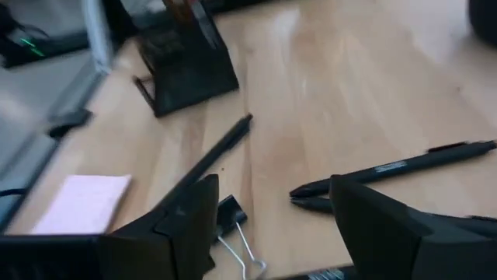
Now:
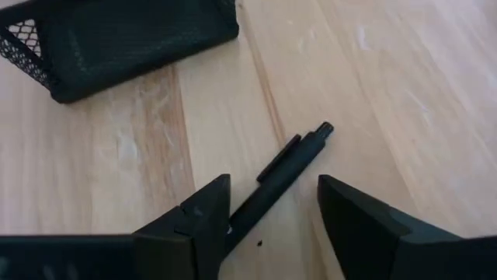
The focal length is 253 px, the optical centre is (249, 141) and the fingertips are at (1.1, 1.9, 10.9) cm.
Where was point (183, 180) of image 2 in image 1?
[197, 146]
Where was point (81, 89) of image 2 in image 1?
[165, 111]
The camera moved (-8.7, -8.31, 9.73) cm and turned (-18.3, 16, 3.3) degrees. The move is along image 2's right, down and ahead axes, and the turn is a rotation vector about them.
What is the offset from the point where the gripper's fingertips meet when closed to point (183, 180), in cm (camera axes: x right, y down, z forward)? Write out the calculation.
Same point in image 1: (197, 146)
Lens distortion: small
Corrected for the turn = (197, 146) rotated by (18.3, -16, -3.3) degrees = (109, 64)
Disparity in y = 64 − 180 = -116 px
Pixels from centre = 64 − 141 = -77 px
Depth = (focal length × move down − pixels from centre × move ahead) ÷ disparity = (253 × (-8.31) − (-77) × 9.73) ÷ (-116) = (-2102.43 − (-749.21)) ÷ (-116) = -1353.22 ÷ (-116) = 11.7 cm
Right of the camera = (x − centre x) × depth ÷ focal length = (183 − 249) × 11.7 ÷ 253 = -3.1 cm
Down from the camera = (y − centre y) × depth ÷ focal length = (180 − 141) × 11.7 ÷ 253 = 1.8 cm
Offset = (right, down, depth) − fingertips = (-3.1, 1.8, 11.7) − (1.1, 1.9, 10.9) = (-4.2, -0.1, 0.8) cm
Between the fingers? maybe
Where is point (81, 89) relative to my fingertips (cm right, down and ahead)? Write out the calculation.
Same point in image 1: (165, 111)
Lens distortion: small
Corrected for the turn = (165, 111) rotated by (18.3, -16, -3.3) degrees = (56, 18)
Disparity in y = 18 − 89 = -71 px
Pixels from centre = 18 − 141 = -123 px
Depth = (focal length × move down − pixels from centre × move ahead) ÷ disparity = (253 × (-8.31) − (-123) × 9.73) ÷ (-71) = (-2102.43 − (-1196.79)) ÷ (-71) = -905.64 ÷ (-71) = 12.8 cm
Right of the camera ≈ -8.7 cm
Down from the camera ≈ -2.7 cm
Offset = (right, down, depth) − fingertips = (-8.7, -2.7, 12.8) − (1.1, 1.9, 10.9) = (-9.8, -4.6, 1.9) cm
Between the fingers? no
